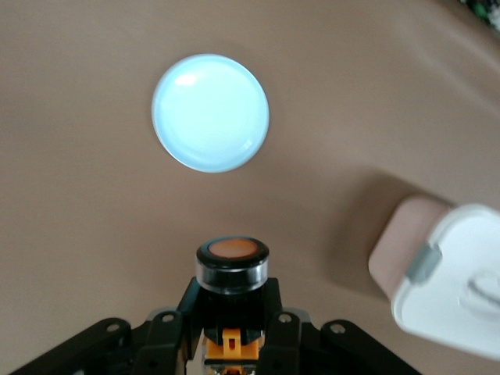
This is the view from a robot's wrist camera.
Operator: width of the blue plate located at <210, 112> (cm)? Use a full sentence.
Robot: The real width of the blue plate located at <210, 112> is roughly 19.1 centimeters.
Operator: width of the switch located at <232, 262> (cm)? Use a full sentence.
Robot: The real width of the switch located at <232, 262> is roughly 3.4 centimeters.
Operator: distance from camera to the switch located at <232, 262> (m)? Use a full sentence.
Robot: The range from the camera to the switch located at <232, 262> is 0.140 meters.
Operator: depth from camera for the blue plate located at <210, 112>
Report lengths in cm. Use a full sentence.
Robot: Seen from the camera, the blue plate located at <210, 112> lies at a depth of 50.1 centimeters.
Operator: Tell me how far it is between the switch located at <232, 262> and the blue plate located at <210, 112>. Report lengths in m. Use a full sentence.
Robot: A straight line from the switch located at <232, 262> to the blue plate located at <210, 112> would be 0.401 meters long.
